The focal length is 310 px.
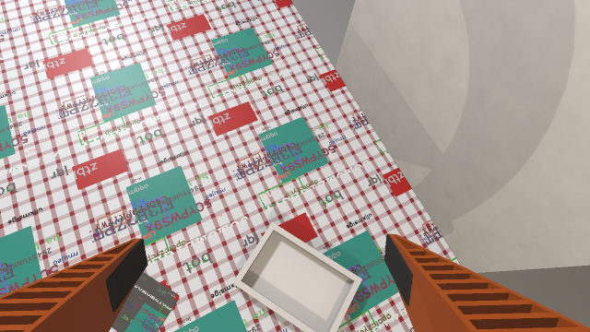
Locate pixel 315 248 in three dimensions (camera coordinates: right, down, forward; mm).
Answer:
(23, 91, 340)

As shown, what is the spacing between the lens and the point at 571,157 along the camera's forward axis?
1.706 feet

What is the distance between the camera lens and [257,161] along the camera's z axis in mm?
372

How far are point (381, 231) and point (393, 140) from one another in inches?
27.30

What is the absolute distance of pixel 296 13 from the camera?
46.4 cm

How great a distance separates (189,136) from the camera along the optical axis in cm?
37.7

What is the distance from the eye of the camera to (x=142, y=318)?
30.2cm

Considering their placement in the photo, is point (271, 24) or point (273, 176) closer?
point (273, 176)

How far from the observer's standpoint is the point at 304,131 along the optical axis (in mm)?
392

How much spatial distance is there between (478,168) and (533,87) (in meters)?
0.231

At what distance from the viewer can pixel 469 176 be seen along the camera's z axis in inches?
29.52

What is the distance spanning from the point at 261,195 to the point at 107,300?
250 mm

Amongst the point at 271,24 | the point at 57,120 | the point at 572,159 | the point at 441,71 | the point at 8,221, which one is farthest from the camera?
the point at 441,71

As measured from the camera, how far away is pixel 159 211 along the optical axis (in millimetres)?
342

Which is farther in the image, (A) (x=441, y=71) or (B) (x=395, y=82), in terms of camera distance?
(B) (x=395, y=82)

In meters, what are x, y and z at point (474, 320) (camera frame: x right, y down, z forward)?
(0.046, 0.040, 0.080)

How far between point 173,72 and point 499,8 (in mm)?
545
